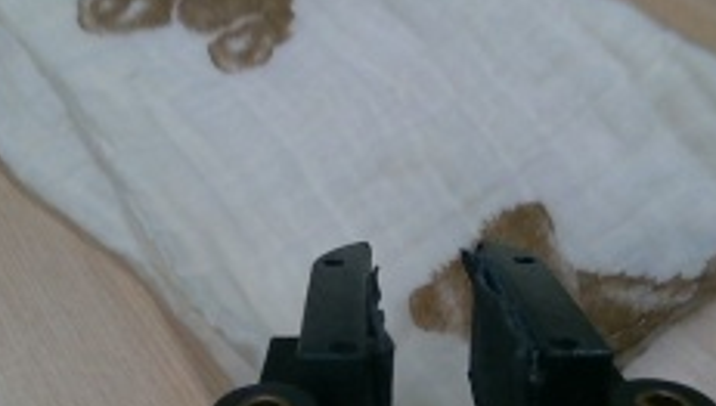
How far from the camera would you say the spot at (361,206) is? 16.4 centimeters
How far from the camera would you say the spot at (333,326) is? 7.7 centimeters
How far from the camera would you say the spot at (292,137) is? 17.8 centimeters
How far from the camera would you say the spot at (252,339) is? 14.7 centimeters
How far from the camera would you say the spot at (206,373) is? 14.3 centimeters
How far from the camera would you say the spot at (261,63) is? 19.5 centimeters
